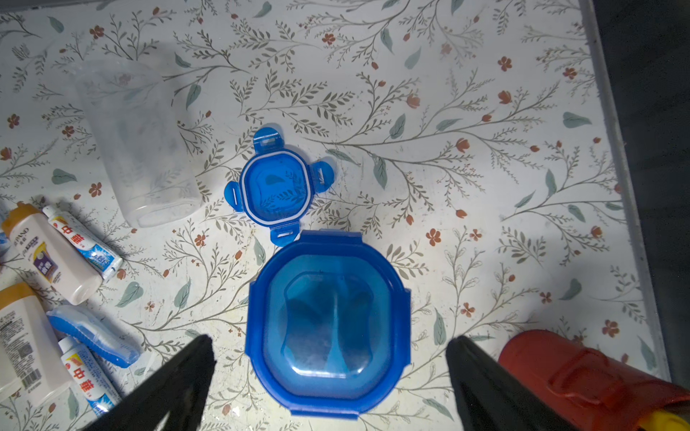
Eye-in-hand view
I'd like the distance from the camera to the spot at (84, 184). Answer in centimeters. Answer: 29.3
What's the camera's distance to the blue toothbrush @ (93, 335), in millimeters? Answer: 260
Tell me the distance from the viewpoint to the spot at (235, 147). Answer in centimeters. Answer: 29.6
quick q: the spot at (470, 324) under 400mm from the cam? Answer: Yes.
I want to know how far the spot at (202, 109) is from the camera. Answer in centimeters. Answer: 30.2
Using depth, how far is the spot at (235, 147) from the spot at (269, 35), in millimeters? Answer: 145
